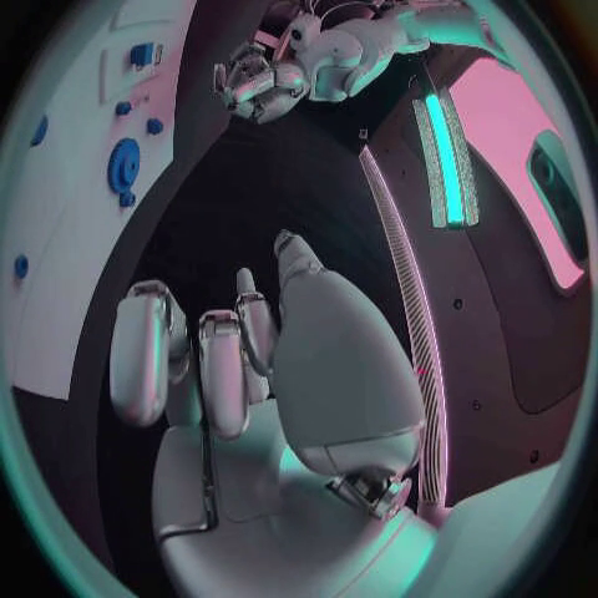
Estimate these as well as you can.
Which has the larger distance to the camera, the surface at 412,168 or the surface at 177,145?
I think the surface at 412,168.

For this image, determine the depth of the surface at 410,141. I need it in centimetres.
143.1 centimetres.

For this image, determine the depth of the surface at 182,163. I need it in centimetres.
Looks like 30.5 centimetres.

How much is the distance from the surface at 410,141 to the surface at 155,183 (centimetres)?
About 248.2 centimetres apart.

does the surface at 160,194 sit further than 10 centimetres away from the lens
Yes.

